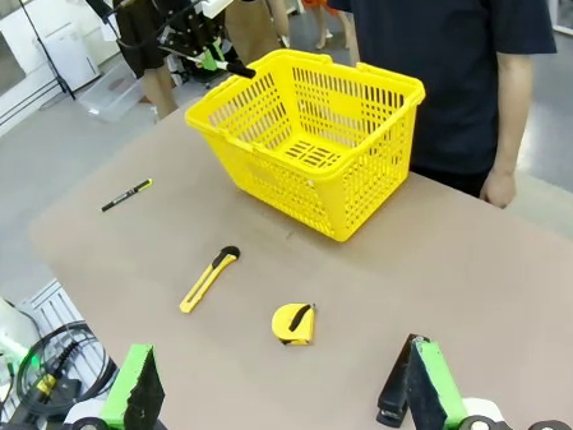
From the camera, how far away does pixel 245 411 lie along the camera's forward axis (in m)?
0.59

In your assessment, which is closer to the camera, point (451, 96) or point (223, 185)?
point (451, 96)

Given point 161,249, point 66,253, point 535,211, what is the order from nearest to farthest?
point 161,249 < point 66,253 < point 535,211

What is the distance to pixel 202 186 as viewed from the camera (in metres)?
0.95

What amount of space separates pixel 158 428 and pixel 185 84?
2.93 meters

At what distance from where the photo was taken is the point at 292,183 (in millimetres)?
682

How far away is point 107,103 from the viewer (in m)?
3.25

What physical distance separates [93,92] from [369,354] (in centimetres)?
356.0

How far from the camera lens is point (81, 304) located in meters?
0.80

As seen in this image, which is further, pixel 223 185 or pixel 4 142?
pixel 4 142

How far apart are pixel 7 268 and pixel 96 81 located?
1.97 m

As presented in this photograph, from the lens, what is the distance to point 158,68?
2446 millimetres

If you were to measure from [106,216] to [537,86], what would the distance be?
8.025 feet

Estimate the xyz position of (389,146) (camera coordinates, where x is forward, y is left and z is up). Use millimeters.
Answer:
(684, -156, 104)

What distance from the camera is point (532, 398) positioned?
1.624ft

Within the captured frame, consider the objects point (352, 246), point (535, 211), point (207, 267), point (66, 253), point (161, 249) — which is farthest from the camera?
point (535, 211)

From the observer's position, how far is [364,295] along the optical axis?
0.67 metres

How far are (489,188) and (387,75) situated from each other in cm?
38.1

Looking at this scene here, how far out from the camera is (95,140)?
311.2cm

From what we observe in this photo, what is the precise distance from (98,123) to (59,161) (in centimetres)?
43.2

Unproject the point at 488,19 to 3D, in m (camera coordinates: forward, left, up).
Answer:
(0.723, -0.360, 0.347)

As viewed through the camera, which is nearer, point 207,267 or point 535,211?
point 207,267

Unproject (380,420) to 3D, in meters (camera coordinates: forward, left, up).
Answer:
(0.531, -0.118, -0.255)
